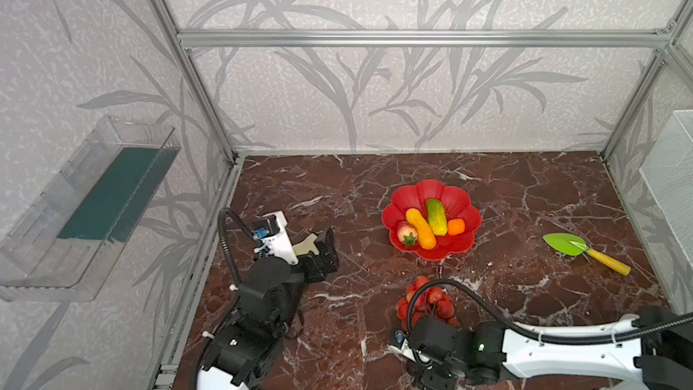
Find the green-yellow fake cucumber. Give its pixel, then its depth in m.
(436, 211), 1.044 m
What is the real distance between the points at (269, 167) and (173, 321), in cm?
48.5
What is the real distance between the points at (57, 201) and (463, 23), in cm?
89.1
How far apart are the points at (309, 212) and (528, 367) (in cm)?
72.1
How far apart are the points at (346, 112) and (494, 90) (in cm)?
42.9
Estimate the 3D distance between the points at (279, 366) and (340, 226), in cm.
37.1
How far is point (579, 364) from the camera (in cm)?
50.0
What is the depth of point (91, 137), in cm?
72.0
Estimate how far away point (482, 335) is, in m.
0.602
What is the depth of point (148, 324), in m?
0.893
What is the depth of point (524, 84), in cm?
109.6
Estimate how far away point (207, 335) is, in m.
0.559
